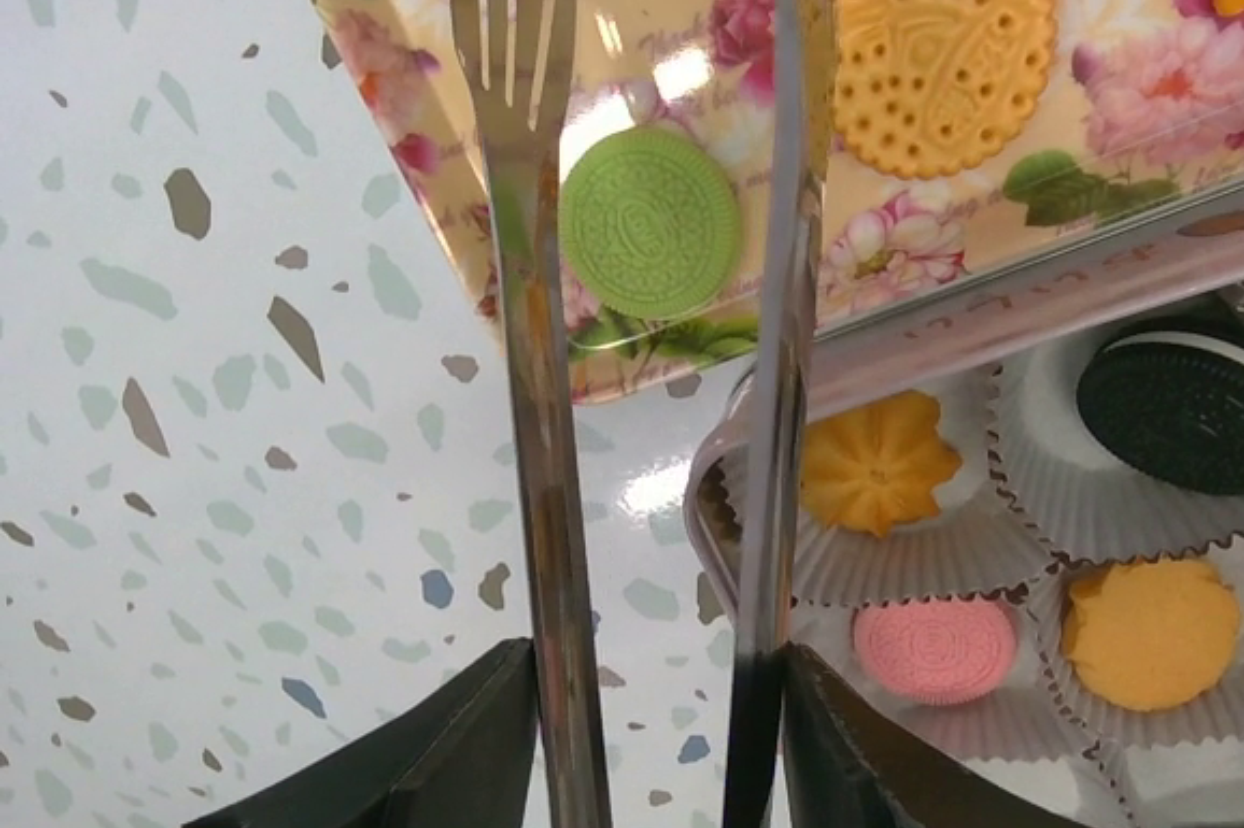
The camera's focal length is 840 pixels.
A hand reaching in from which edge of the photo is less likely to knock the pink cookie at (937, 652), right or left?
left

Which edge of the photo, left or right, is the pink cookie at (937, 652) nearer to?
right

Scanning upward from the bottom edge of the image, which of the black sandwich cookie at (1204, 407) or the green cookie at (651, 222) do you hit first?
the black sandwich cookie

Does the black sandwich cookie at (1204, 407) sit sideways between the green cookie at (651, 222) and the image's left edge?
no

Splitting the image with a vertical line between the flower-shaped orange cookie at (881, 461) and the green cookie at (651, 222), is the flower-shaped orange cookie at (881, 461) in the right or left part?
right

